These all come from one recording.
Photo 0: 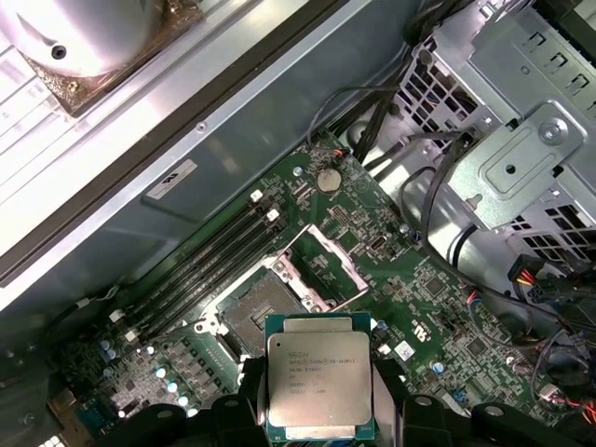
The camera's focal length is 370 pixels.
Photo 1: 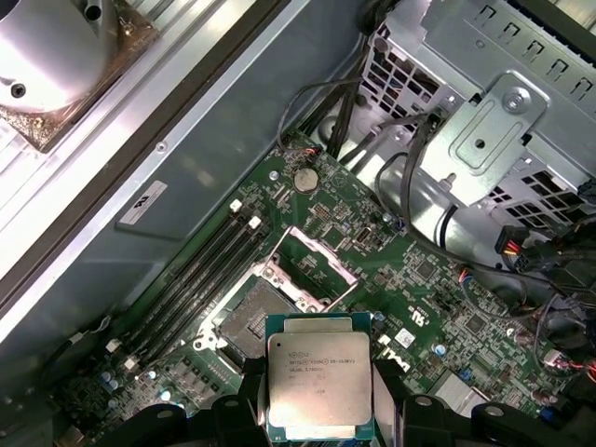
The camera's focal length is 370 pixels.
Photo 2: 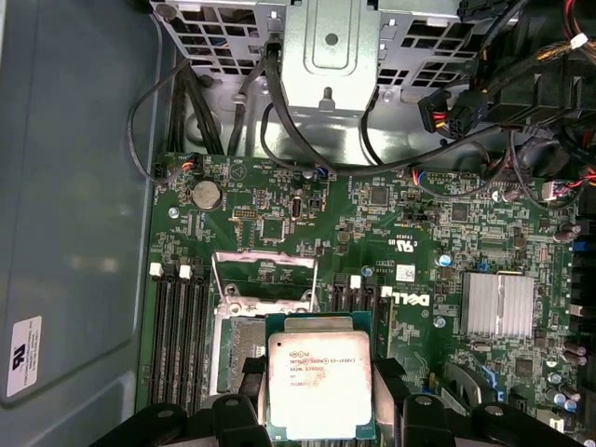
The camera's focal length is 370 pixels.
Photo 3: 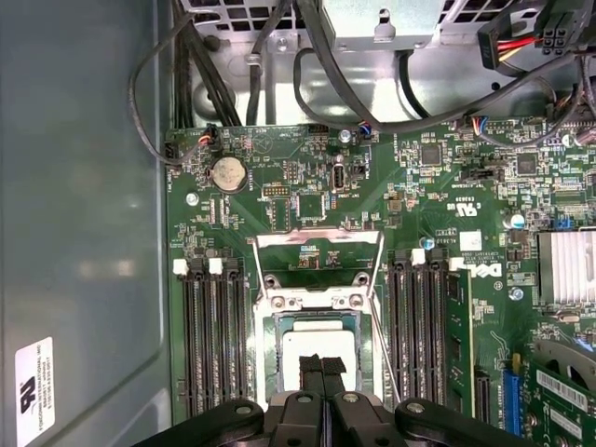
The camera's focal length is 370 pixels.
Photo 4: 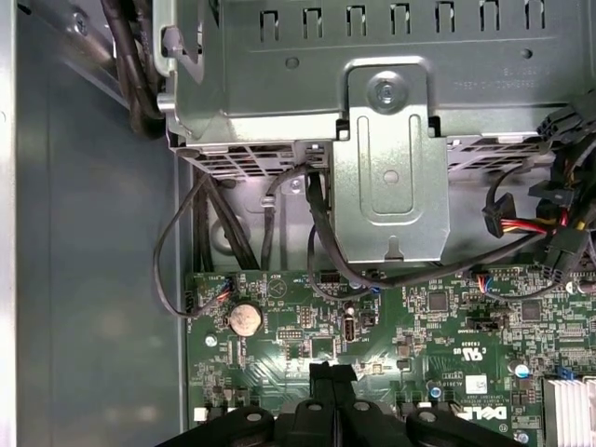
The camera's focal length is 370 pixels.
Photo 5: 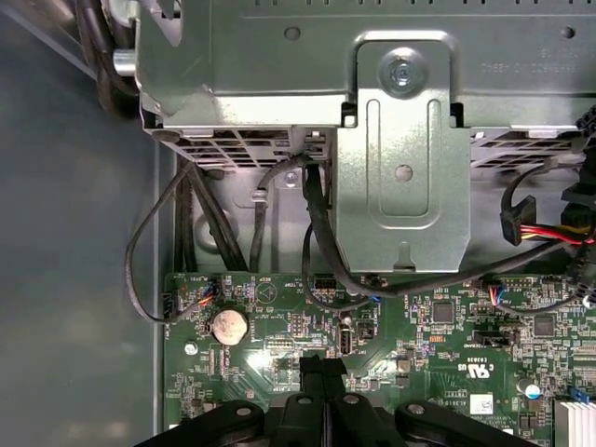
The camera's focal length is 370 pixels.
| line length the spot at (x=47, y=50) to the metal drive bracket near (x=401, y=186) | 13 centimeters |
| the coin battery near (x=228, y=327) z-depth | 21 centimeters |
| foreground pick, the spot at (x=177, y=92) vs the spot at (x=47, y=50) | The spot at (x=177, y=92) |
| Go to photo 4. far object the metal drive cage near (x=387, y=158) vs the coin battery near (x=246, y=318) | The coin battery |
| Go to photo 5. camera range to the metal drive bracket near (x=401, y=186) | 13 centimeters |
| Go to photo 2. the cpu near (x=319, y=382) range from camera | 15 centimeters |
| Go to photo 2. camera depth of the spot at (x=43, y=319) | 16 centimeters |
